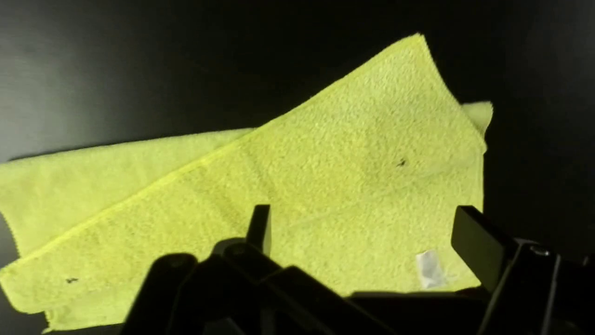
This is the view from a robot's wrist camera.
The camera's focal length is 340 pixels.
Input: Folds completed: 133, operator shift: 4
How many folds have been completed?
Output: 133 folds have been completed.
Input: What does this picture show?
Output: It shows a yellow, fuzzy cloth lying on a dark surface, with a black gripper in front of it.
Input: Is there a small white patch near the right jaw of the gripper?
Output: Yes, there is.
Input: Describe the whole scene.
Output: A yellow cloth lies loosely folded across a dark, plain surface, with layers overlapping at an angle. Two small dark marks are visible on the fabric. The black fingers and linkages of a gripper reach in from the bottom edge.
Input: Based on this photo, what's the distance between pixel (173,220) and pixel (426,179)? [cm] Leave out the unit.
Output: 19.6
